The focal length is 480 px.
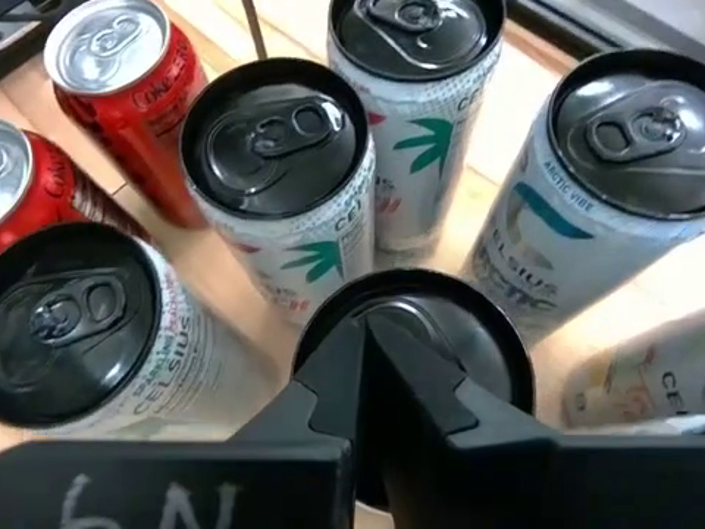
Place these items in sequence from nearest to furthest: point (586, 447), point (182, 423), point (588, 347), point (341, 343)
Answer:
point (586, 447), point (341, 343), point (182, 423), point (588, 347)

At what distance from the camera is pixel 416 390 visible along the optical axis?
7.2 cm

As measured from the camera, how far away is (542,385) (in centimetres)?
28.3

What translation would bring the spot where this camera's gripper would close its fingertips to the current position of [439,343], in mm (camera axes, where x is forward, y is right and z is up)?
(1, 15, 0)

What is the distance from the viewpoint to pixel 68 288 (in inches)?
4.31

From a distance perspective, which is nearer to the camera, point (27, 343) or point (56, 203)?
point (27, 343)

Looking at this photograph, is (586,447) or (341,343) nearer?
(586,447)

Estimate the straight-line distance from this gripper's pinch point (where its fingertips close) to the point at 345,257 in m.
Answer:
0.051

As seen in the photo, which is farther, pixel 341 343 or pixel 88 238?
pixel 88 238

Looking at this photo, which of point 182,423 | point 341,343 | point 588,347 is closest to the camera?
point 341,343

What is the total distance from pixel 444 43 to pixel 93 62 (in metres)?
0.131

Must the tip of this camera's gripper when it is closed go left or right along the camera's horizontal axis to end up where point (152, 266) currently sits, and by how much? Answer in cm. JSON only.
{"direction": "left", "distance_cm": 5.2}

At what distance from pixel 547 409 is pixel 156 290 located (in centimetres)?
22.9

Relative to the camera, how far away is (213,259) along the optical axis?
0.278 metres

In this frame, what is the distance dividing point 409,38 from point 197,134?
64 mm

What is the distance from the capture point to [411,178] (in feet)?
0.592

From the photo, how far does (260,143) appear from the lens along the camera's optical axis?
122mm

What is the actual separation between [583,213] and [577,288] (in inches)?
1.64

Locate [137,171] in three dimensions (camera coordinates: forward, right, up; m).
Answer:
(0.230, -0.106, 0.046)

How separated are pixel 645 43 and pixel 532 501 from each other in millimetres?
425

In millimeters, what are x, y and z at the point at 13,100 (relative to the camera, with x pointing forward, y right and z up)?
(373, -278, 135)

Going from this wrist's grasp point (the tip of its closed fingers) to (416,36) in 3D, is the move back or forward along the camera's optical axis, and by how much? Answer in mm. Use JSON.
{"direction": "forward", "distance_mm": 25}

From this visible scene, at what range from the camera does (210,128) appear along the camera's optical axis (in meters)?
0.124

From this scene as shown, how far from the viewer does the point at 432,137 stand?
0.156m

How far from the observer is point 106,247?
112 millimetres

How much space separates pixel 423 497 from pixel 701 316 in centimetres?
13.7

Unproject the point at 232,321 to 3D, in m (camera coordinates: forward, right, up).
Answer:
(0.267, -0.068, -0.032)
